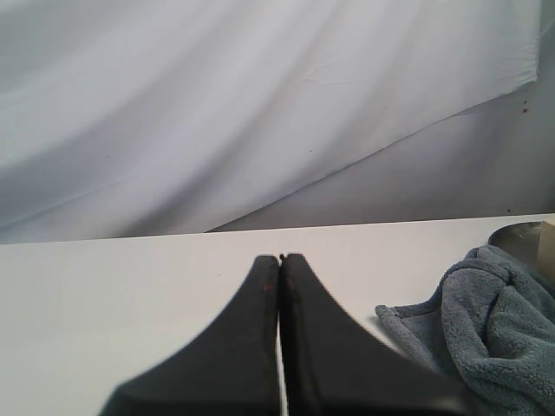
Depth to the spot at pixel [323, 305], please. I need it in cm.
8.7 cm

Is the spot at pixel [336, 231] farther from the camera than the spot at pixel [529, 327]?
yes

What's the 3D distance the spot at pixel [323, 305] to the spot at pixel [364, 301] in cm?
33.5 cm

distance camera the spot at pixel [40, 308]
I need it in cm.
41.8 cm

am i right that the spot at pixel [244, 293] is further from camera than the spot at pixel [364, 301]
no

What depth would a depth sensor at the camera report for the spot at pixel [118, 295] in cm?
43.3 cm

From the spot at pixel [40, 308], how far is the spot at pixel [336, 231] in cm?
34.1 cm

